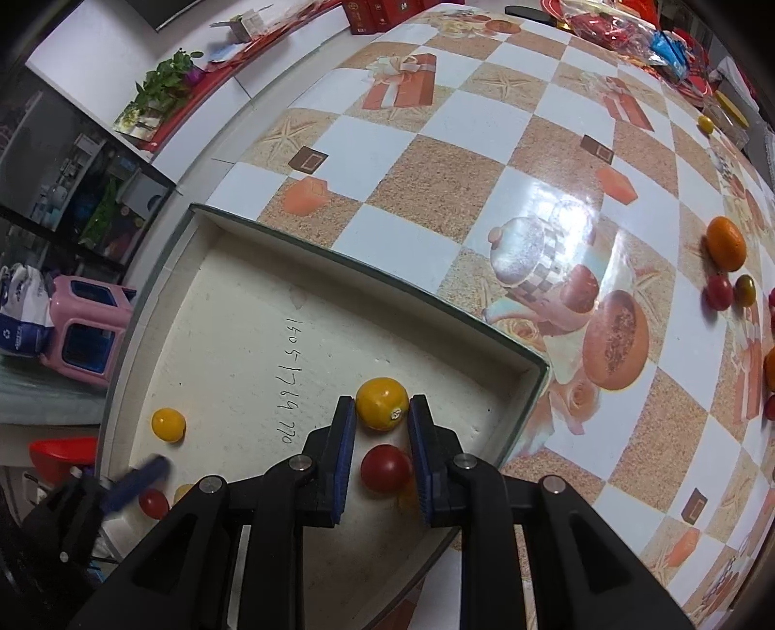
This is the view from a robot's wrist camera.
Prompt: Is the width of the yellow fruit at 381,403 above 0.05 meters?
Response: no

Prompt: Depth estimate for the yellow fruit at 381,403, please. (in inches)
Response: It's roughly 4.4 inches from the lens.

